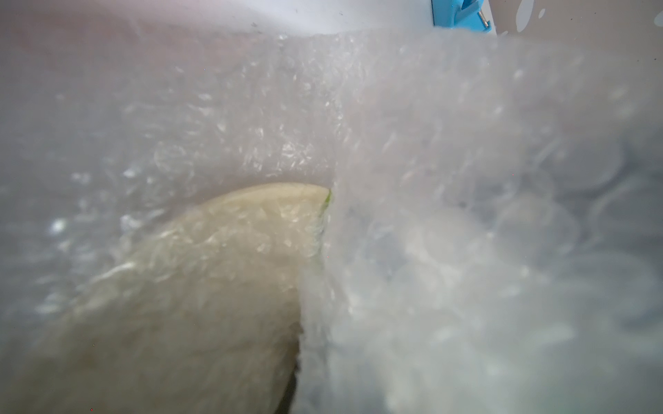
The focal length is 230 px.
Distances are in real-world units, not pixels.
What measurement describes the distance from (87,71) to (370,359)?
4.38 inches

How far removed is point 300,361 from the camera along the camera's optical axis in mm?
74

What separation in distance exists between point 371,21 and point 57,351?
0.196 metres

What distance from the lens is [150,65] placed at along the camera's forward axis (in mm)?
72

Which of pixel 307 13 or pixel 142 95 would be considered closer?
pixel 142 95

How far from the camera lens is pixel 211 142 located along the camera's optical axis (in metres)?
0.079

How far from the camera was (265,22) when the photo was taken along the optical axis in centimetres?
10.2

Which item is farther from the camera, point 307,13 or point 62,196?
point 307,13

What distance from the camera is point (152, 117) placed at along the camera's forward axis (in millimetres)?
70

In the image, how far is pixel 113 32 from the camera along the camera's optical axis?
0.223ft

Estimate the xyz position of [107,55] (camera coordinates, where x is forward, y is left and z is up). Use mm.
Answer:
(66, 64, 40)

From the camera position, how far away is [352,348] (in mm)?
76

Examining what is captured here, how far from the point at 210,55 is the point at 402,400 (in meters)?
0.120

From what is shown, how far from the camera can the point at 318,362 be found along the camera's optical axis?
0.075 m

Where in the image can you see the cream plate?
[162, 304]

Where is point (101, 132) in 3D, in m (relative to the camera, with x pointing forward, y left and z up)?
(0.062, 0.062, 0.018)

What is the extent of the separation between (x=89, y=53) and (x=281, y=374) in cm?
11.0

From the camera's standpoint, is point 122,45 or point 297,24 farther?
point 297,24
